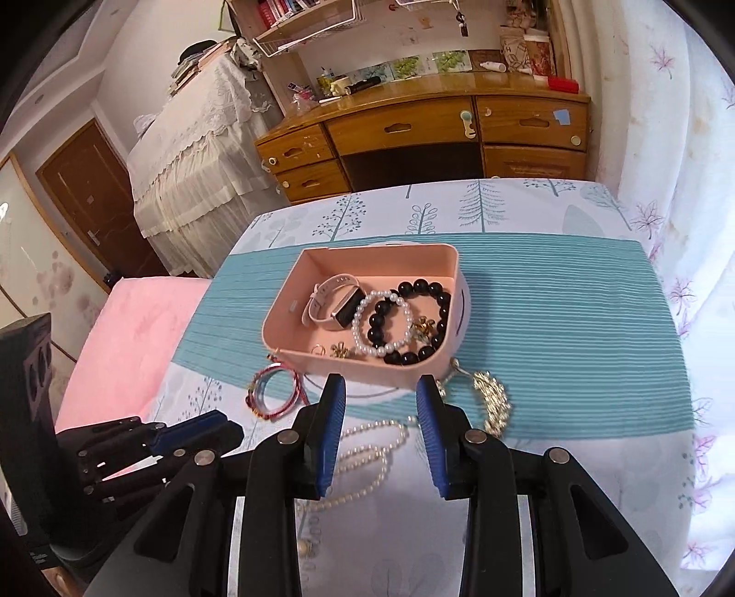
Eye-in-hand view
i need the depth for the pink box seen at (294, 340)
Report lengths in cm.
28.8 centimeters
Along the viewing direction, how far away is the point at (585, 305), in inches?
8.6 inches
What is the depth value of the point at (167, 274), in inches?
85.2 inches
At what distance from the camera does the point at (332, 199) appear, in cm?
47.0 centimeters
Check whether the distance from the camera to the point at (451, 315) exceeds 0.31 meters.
No
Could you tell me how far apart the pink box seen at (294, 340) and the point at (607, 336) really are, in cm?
31.2 centimeters
